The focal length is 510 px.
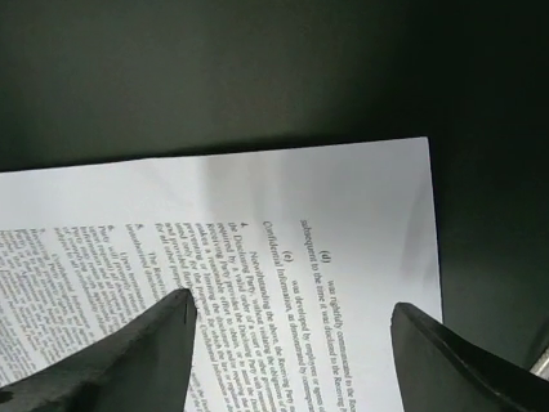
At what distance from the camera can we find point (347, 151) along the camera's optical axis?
0.147m

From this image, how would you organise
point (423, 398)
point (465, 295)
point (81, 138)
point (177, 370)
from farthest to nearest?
point (81, 138), point (465, 295), point (177, 370), point (423, 398)

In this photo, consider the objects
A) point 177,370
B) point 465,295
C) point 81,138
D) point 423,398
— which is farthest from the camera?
point 81,138

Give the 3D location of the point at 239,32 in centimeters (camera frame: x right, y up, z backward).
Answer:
(-1.0, 4.7, -14.3)

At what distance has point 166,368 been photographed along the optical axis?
11.7cm

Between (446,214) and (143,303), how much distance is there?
12.3cm

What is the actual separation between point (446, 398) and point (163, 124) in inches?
4.59

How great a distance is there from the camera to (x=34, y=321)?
23.2 centimetres

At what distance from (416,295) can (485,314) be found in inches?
0.87

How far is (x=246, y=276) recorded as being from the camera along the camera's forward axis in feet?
0.589

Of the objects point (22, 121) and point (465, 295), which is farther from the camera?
point (22, 121)

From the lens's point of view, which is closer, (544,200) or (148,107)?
(544,200)

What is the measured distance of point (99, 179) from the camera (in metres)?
0.181

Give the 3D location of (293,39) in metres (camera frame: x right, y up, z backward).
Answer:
(0.005, 0.044, -0.139)

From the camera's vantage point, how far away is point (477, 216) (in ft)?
0.469

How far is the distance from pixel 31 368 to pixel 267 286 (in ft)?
0.497

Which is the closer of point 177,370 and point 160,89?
point 177,370

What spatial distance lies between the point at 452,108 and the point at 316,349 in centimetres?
10.0

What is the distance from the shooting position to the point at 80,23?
0.157 metres

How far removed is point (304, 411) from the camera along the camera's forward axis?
20.2 cm

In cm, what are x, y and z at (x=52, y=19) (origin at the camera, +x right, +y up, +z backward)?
(-6.7, 5.6, -16.0)

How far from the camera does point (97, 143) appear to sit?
175 mm

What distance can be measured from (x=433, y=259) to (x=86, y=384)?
0.108 metres
